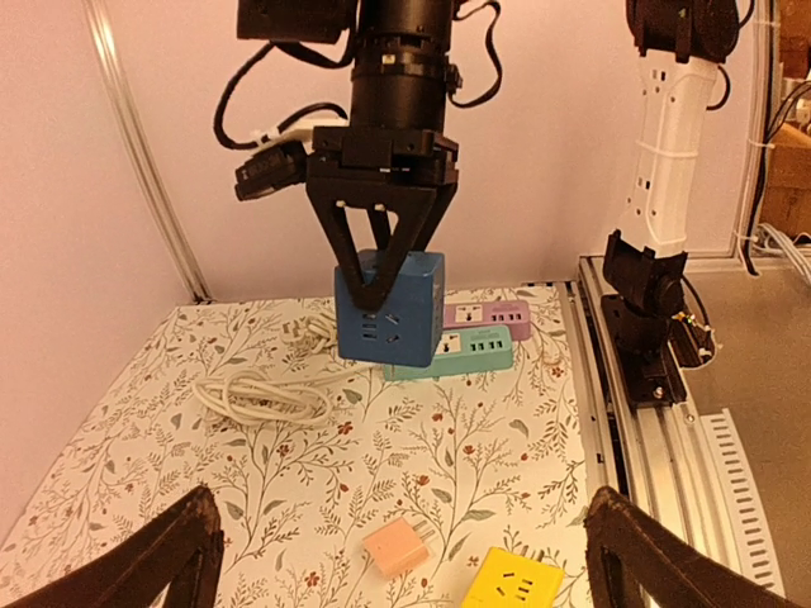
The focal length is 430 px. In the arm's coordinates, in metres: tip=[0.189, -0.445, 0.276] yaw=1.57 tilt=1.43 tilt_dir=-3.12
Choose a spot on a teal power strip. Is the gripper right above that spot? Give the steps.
Teal power strip: pixel (479, 348)
Going straight down, the gripper lands: below the picture
Gap right in the picture ≈ 0.051 m
Gap up in the picture ≈ 0.333 m
Picture right, in the arm's axes = (cos(yaw), sin(yaw)) = (cos(1.57), sin(1.57)) = (0.001, 1.000)
Picture up, in the arm's axes = (-sin(yaw), cos(yaw)) = (-1.000, 0.001)
Move = gap right × picture right + gap up × picture up = 0.051 × (0.001, 1.000) + 0.333 × (-1.000, 0.001) = (-0.333, 0.051) m
New position = tip + move = (0.189, -0.445) + (-0.333, 0.051) = (-0.144, -0.394) m
Length of the move = √((-0.333)² + 0.051²) = 0.337 m
Lined up (within 0.02 m)? 0.337 ≥ 0.02, so no
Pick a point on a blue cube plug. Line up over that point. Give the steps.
Blue cube plug: pixel (401, 335)
Going straight down, the gripper lands: below the picture
Gap right in the picture ≈ -0.011 m
Gap up in the picture ≈ 0.149 m
Picture right, in the arm's axes = (cos(yaw), sin(yaw)) = (cos(1.57), sin(1.57)) = (0.001, 1.000)
Picture up, in the arm's axes = (-sin(yaw), cos(yaw)) = (-1.000, 0.001)
Move = gap right × picture right + gap up × picture up = -0.011 × (0.001, 1.000) + 0.149 × (-1.000, 0.001) = (-0.149, -0.011) m
New position = tip + move = (0.189, -0.445) + (-0.149, -0.011) = (0.040, -0.456) m
Length of the move = √((-0.149)² + (-0.011)²) = 0.149 m
Already lined up (within 0.02 m)? 0.149 ≥ 0.02, so no
